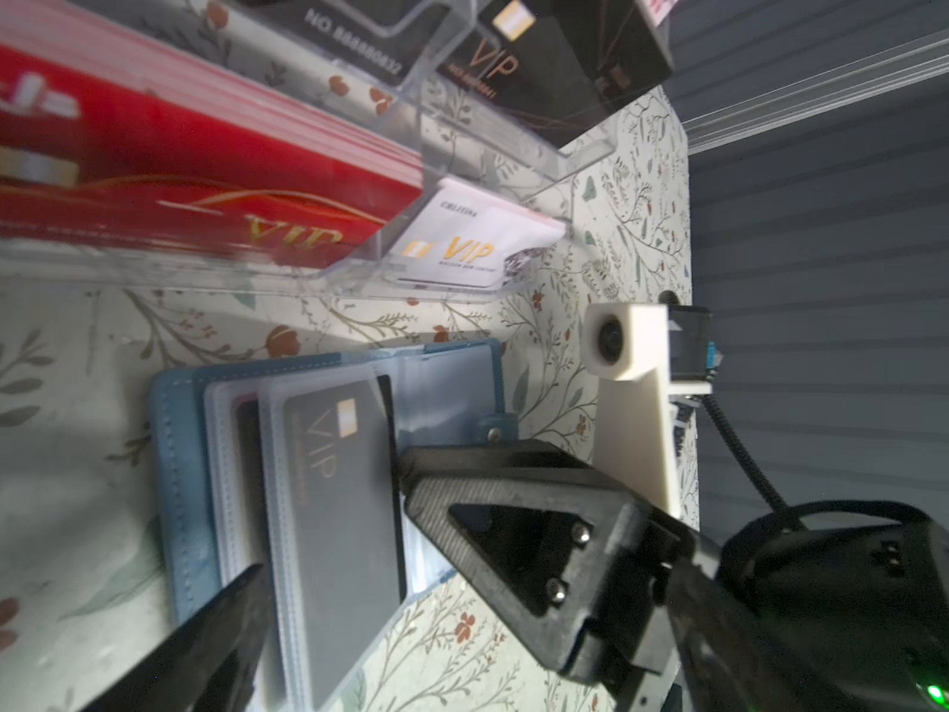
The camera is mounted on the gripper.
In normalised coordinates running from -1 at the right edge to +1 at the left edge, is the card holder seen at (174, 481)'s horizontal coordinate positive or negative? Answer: positive
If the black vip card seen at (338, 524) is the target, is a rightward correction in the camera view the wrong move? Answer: yes
